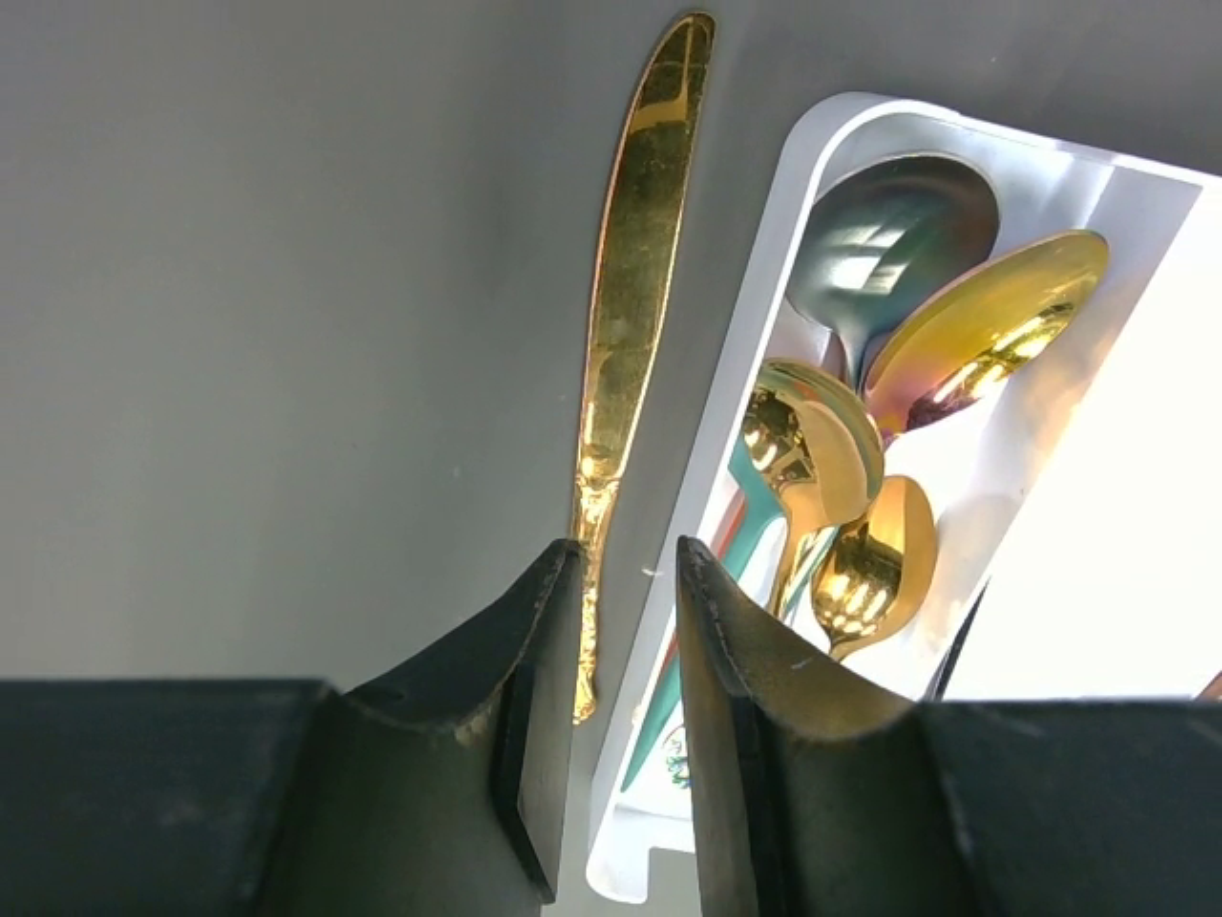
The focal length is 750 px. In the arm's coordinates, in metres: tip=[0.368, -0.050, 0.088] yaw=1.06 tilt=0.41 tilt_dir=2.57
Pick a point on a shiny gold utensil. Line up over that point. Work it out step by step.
Shiny gold utensil: at (642, 214)
Going straight down, the gripper lands at: (622, 416)
Error right in the picture ≈ 0.007 m
Error up in the picture ≈ 0.055 m
Picture right, in the arm's axes = (cos(yaw), sin(yaw)) = (cos(1.06), sin(1.06)) = (0.489, 0.872)
Picture up, in the arm's axes = (-sin(yaw), cos(yaw)) = (-0.872, 0.489)
Move = error right × picture right + error up × picture up = 0.007 × (0.489, 0.872) + 0.055 × (-0.872, 0.489) = (-0.045, 0.033) m
Goal = tip + move = (0.368, -0.050) + (-0.045, 0.033) = (0.323, -0.017) m
Distance to move = √((-0.045)² + 0.033²) = 0.056 m
Already lined up (within 0.02 m)? 0.056 ≥ 0.02, so no
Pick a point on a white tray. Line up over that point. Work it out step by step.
White tray: at (978, 463)
Going straight down, the gripper lands at: (622, 416)
Error right in the picture ≈ 0.103 m
Error up in the picture ≈ -0.014 m
Picture right, in the arm's axes = (cos(yaw), sin(yaw)) = (cos(1.06), sin(1.06)) = (0.489, 0.872)
Picture up, in the arm's axes = (-sin(yaw), cos(yaw)) = (-0.872, 0.489)
Move = error right × picture right + error up × picture up = 0.103 × (0.489, 0.872) + (-0.014) × (-0.872, 0.489) = (0.063, 0.083) m
Goal = tip + move = (0.368, -0.050) + (0.063, 0.083) = (0.431, 0.033) m
Distance to move = √(0.063² + 0.083²) = 0.104 m
Already lined up (within 0.02 m)? 0.104 ≥ 0.02, so no
